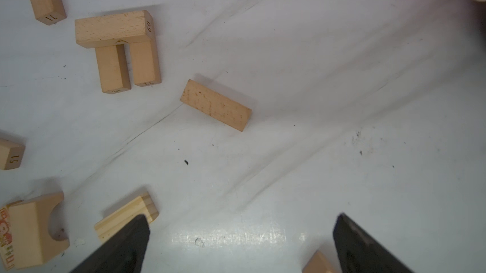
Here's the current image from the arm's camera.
What's the left-right and up-down distance between where the gripper is pointing and the plain wood block at (125, 28)?
a: 4.5 inches right / 3.0 inches down
b: 4.5 inches left / 3.0 inches up
c: 4.5 inches right / 3.0 inches up
d: 4.5 inches left / 3.0 inches down
b
Project the fingertip-to-plain wood block at (125, 28) vector onto the approach axis: how long is it?
a: 1.3 inches
b: 6.0 inches
c: 2.8 inches
b
